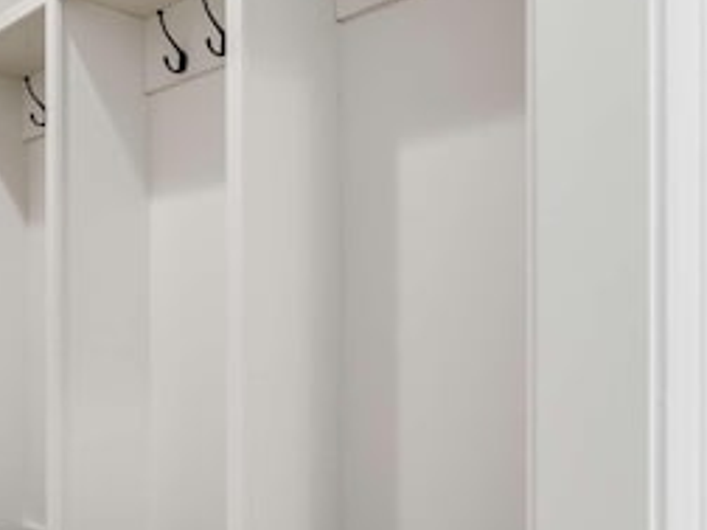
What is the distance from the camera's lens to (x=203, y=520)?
6.29 feet

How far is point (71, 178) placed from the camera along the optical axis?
6.35 ft

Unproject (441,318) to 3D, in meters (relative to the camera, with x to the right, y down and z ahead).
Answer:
(0.15, 0.10, 1.57)

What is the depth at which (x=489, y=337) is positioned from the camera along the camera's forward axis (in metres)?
1.52

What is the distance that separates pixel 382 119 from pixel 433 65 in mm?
135

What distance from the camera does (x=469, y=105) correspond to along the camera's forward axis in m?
1.57

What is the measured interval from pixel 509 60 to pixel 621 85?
0.61 metres

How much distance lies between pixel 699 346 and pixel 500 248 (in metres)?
0.59

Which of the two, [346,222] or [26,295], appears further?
[26,295]

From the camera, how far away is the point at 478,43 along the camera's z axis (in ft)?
5.15

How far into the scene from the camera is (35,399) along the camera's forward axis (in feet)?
8.05

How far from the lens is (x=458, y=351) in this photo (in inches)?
61.1

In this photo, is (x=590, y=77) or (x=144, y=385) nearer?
(x=590, y=77)

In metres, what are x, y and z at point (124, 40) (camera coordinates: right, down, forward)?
(-0.58, -0.56, 2.10)

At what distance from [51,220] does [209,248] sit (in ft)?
1.24

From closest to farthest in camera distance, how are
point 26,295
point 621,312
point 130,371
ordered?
point 621,312 < point 130,371 < point 26,295

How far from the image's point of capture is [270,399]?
151cm

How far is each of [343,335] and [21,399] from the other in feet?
4.27

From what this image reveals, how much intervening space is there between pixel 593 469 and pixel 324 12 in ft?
3.62

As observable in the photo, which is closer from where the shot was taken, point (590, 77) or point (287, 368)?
point (590, 77)

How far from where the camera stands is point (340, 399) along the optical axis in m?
1.68

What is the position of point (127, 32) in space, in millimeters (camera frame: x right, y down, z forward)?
(-578, -585, 2105)

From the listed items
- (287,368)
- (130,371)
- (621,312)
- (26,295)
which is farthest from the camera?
(26,295)
